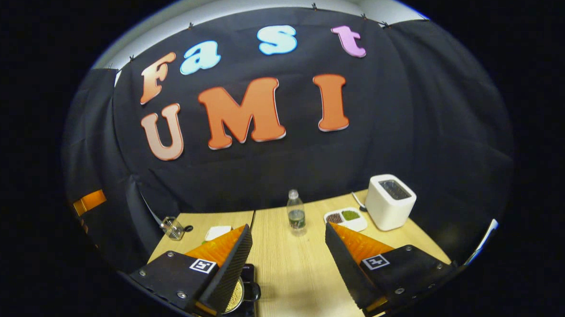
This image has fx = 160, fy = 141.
Q: Camera-wise, the white toaster at pixel (390, 202) or the white sectioned tray at pixel (344, 218), which is closer?
A: the white toaster
Q: Which of the two, point (377, 210) or point (159, 211), is further from the camera?
A: point (159, 211)
Q: Less than 49 centimetres between the lens and point (248, 162)? Reply YES or NO.
A: NO
Q: How far does the camera sit from point (348, 98) (centimetres)? A rough figure will do. Spell it out.
A: sixty-two centimetres
Q: How far is it from the white toaster at pixel (390, 202) over to the white sectioned tray at pixel (344, 218) (centimetres)? A rough figure will do. Spell it out.
A: twenty-two centimetres
Q: Camera-to-point (412, 131) range (centimetres)? A rough figure will do. Spell it out.
A: sixty-seven centimetres
Q: Depth estimate for point (287, 192), please. Measure in centimetres. A rough figure will do. Spell it out.
A: seventy-five centimetres
